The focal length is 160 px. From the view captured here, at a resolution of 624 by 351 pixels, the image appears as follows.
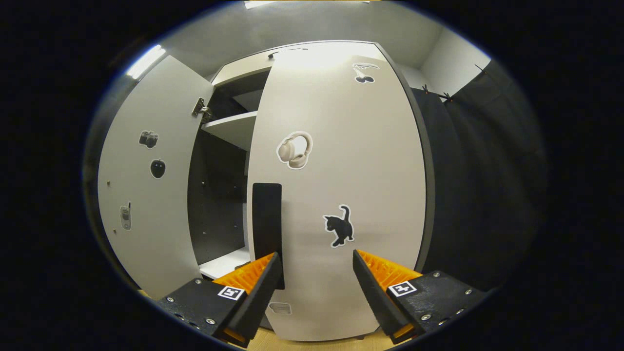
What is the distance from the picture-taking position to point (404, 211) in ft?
0.602

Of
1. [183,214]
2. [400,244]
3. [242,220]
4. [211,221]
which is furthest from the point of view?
[242,220]

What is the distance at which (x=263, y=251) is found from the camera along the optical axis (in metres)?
0.169

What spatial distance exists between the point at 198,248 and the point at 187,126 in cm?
37.7

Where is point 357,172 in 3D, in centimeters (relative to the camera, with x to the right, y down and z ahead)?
(6.0, -1.1, 20.0)

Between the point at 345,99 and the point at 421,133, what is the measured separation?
0.460 ft

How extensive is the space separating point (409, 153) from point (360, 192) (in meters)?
0.102

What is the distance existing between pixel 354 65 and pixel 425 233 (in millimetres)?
377

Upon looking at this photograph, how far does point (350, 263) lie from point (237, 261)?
1.342ft

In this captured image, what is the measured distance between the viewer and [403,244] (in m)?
0.176

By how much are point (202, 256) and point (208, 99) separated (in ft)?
1.724

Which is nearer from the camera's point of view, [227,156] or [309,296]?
[309,296]

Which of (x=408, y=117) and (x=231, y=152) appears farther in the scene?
(x=231, y=152)

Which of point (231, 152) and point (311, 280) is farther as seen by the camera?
point (231, 152)

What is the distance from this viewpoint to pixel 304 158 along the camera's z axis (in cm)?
21.1

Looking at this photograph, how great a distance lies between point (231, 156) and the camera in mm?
490

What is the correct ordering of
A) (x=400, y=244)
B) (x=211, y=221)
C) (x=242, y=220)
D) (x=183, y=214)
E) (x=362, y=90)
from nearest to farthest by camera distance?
(x=400, y=244) → (x=362, y=90) → (x=183, y=214) → (x=211, y=221) → (x=242, y=220)

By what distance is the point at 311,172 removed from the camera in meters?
0.207

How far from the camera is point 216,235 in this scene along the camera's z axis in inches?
15.79

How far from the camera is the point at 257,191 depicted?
182 mm

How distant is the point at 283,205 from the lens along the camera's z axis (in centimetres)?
20.6

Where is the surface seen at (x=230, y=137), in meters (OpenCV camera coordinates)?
(-0.257, -0.150, 0.427)

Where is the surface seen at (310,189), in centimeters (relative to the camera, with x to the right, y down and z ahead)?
(-0.3, 1.5, 20.4)
